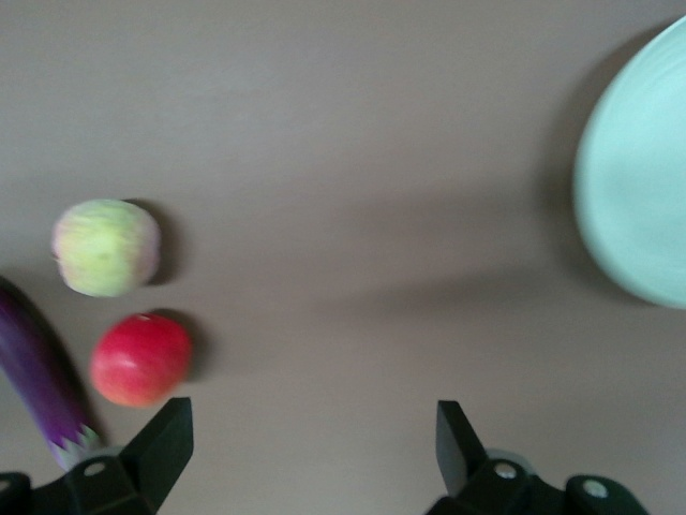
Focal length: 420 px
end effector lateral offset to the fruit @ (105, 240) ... Left by 6.5 in.
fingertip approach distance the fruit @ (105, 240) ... 5.9 in.
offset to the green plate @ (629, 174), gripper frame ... Right by 9.2 in / up by 4.2 in / forward by 6.6 in.
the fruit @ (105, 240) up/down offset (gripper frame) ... Up by 2.2 in.
